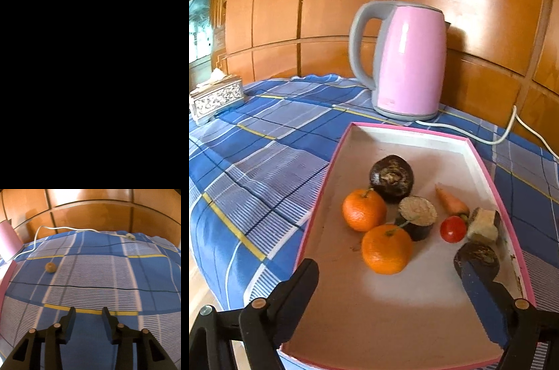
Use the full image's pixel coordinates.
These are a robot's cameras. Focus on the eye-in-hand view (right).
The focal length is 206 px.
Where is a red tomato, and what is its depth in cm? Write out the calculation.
Location: (452, 228)
Opposite edges: (453, 215), (453, 243)
Size in pixels = 243 - 215 = 28 px
Real size ~ 2.6 cm
Depth = focal length * real size / size in pixels = 206 * 2.6 / 28 = 19.1 cm
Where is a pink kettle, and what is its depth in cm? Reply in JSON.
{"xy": [408, 60], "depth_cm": 29.9}
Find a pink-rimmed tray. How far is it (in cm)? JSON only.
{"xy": [338, 158], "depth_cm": 23.7}
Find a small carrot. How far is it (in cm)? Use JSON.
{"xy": [451, 200], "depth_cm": 21.5}
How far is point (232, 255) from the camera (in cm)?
15.8
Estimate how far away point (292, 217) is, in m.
0.195
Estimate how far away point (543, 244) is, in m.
0.214
